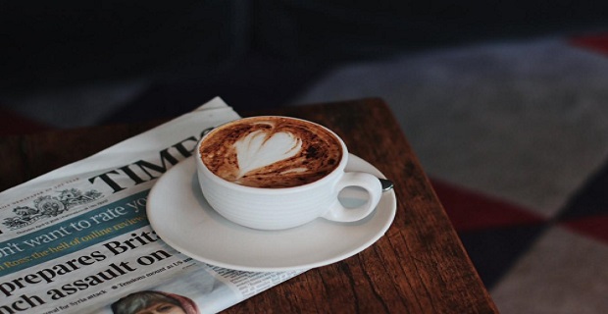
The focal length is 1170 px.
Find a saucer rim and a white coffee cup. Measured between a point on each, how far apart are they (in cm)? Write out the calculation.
Saucer rim: at (244, 263), depth ≈ 71.1 cm
White coffee cup: at (278, 198), depth ≈ 71.2 cm
Offset across the image ≈ 4.5 cm
Depth offset = 71.2 − 71.1 = 0.1 cm
Total distance = √(offset across the image² + depth offset²) = √(4.5² + 0.1²) = 4.5 cm
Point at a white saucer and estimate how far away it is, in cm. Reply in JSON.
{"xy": [257, 244], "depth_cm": 72.8}
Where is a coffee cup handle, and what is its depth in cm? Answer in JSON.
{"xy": [359, 210], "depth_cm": 74.5}
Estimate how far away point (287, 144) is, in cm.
76.7
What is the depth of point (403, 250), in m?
0.764
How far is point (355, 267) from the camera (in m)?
0.747
